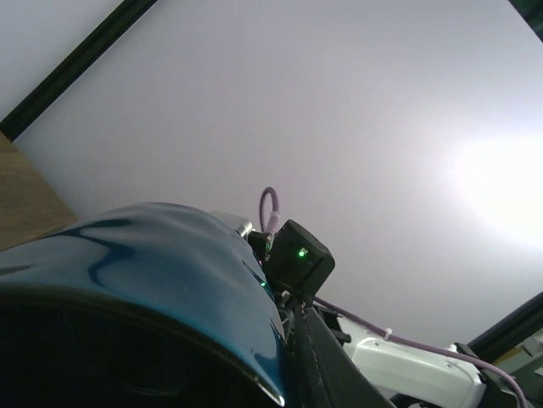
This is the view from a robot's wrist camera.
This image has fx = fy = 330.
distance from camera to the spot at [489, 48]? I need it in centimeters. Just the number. 67.0
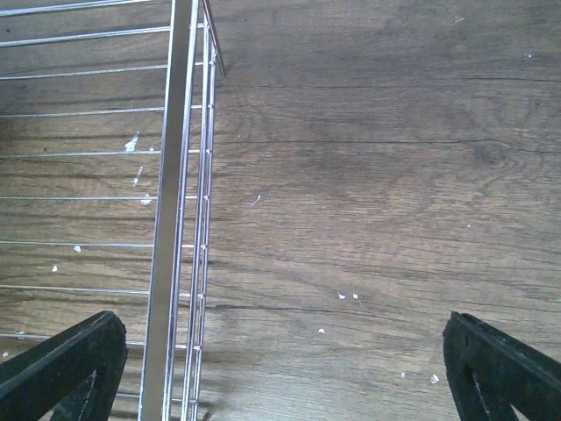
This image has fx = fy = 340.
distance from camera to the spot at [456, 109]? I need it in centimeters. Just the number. 22.0
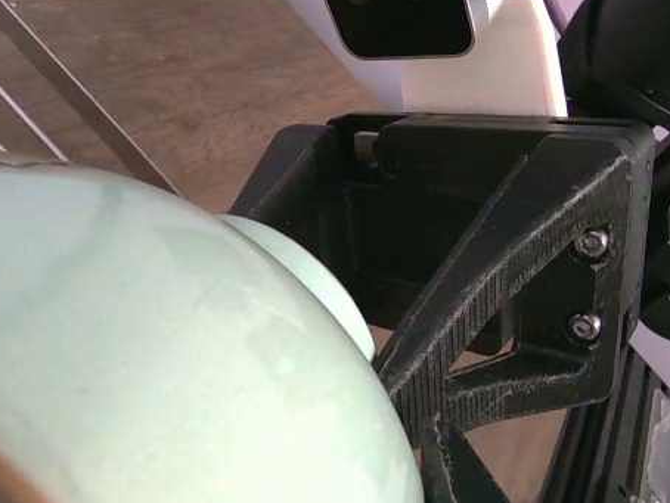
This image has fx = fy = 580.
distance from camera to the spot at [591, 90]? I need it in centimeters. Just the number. 19.5
